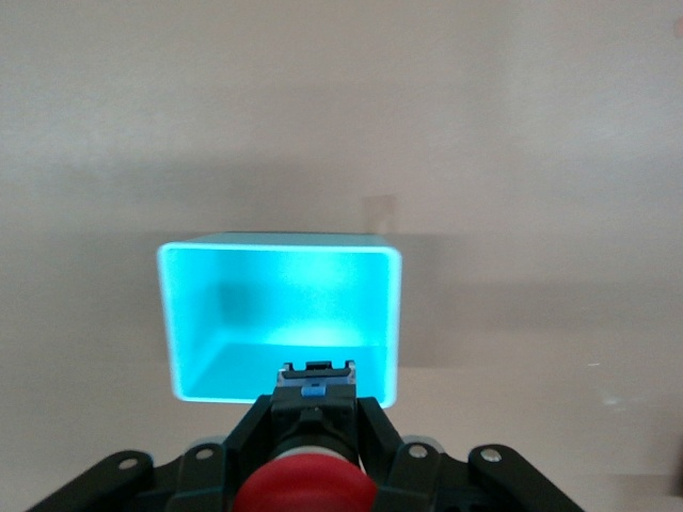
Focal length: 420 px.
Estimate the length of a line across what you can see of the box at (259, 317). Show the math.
Real size ≈ 15.5 cm
Endpoints: (164, 314), (399, 322)
Apparent size = √((399 - 164)² + (322 - 314)²) = 235 px
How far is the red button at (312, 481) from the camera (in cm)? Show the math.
Real size ≈ 3.3 cm
Endpoints: (245, 481), (372, 481)
Apparent size = 372 - 245 = 127 px
Distance from the camera = focal length · real size / apparent size = 420 · 3.3 / 127 = 10.9 cm
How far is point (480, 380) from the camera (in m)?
0.34
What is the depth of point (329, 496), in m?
0.10
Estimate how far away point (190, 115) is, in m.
0.30
